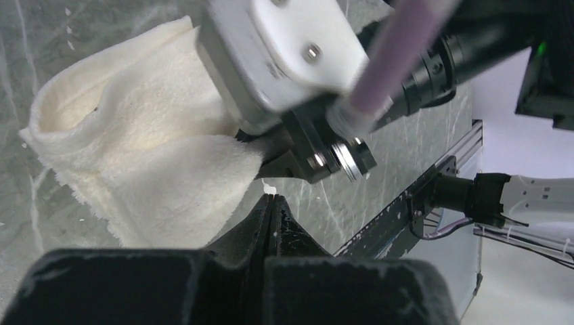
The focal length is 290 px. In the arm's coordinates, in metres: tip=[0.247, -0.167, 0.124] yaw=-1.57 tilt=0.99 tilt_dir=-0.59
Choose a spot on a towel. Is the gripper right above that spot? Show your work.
Towel: at (130, 131)
Where the gripper would land: (223, 183)
Offset right in the picture ≈ -0.044 m
Offset up in the picture ≈ 0.033 m
Picture right, in the arm's axes = (cos(yaw), sin(yaw)) = (cos(-1.57), sin(-1.57)) = (0.001, -1.000)
Picture up, in the arm's axes = (-sin(yaw), cos(yaw)) = (1.000, 0.001)
Move = offset right · picture right + offset up · picture up = -0.044 · (0.001, -1.000) + 0.033 · (1.000, 0.001) = (0.033, 0.044) m
Target = tip + move = (0.247, -0.167) + (0.033, 0.044) = (0.280, -0.123) m
Length of the move = √(0.033² + 0.044²) = 0.055 m
Lined up (within 0.02 m)? 0.055 ≥ 0.02, so no
